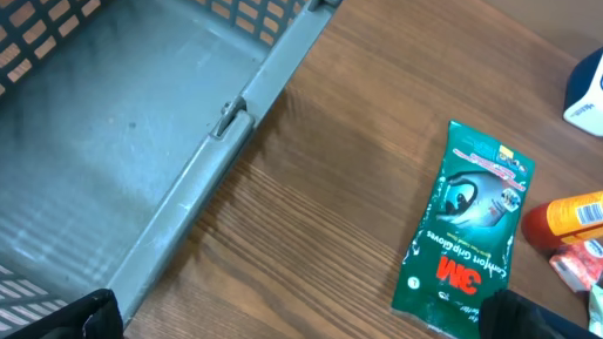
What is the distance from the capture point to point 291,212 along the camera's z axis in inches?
18.14

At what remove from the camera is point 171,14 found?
1.590ft

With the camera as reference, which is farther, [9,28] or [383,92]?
[383,92]

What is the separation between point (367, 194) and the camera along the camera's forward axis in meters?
0.493

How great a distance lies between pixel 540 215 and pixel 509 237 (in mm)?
56

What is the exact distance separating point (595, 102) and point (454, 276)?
36.9cm

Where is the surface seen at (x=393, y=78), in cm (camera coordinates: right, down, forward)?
(13.9, -13.8, 57.3)

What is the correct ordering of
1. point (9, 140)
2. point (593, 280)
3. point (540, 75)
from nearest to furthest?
point (9, 140)
point (593, 280)
point (540, 75)

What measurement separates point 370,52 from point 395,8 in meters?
0.110

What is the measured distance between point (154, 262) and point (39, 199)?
0.310 metres

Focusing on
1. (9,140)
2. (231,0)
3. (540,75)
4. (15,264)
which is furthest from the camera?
(540,75)

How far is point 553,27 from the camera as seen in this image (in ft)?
2.175

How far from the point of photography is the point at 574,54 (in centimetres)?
68.1

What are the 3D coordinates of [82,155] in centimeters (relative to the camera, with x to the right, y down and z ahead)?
(-23.1, -1.5, 40.2)

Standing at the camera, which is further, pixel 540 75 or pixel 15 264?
pixel 540 75

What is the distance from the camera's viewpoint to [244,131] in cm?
17.3

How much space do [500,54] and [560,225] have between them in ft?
1.041

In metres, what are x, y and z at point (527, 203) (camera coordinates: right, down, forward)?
(0.328, 0.049, 0.544)

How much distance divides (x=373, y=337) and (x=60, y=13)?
1.635 ft

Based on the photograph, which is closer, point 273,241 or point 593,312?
point 273,241

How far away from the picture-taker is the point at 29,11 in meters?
0.380

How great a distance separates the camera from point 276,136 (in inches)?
19.39

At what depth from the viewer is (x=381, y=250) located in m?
0.470
